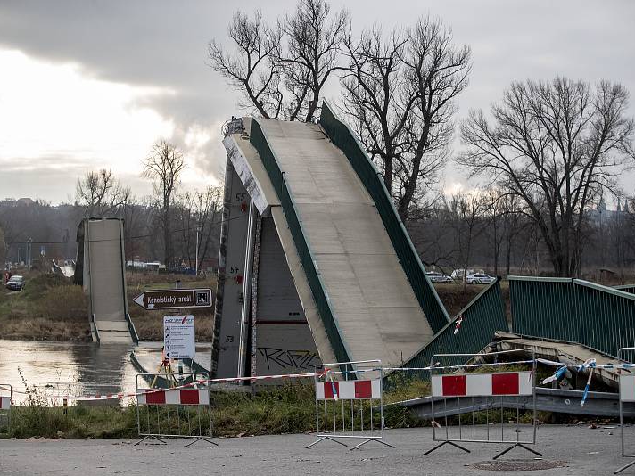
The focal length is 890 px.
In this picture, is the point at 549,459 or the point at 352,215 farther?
the point at 352,215

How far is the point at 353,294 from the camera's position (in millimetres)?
21680

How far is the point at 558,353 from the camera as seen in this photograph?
14752mm

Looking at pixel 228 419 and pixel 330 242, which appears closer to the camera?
pixel 228 419

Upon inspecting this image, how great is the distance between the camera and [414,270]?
22661mm

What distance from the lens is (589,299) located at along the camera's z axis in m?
14.8

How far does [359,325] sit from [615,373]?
8.30 meters

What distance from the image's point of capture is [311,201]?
25.2 meters

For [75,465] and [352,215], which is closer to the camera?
[75,465]

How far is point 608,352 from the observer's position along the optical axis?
14.3 m

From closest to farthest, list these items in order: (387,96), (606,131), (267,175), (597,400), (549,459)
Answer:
1. (549,459)
2. (597,400)
3. (267,175)
4. (387,96)
5. (606,131)

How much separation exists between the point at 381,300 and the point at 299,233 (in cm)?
303

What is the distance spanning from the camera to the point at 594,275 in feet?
243

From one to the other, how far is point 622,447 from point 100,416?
414 inches

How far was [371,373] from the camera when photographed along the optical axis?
18.5 meters

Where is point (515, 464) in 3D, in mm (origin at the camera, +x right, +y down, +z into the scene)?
(2145, 2453, 9596)

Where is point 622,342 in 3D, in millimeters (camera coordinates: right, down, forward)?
(4739, 1631, 13828)

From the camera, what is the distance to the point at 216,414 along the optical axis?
16.3 meters

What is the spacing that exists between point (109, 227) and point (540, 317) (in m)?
48.1

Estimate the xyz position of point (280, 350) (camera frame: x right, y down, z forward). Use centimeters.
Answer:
(-125, 382, 2999)

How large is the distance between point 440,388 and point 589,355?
3992 mm

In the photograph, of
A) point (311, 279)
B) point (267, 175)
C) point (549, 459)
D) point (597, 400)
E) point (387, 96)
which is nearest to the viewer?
point (549, 459)

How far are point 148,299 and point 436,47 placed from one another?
101 feet
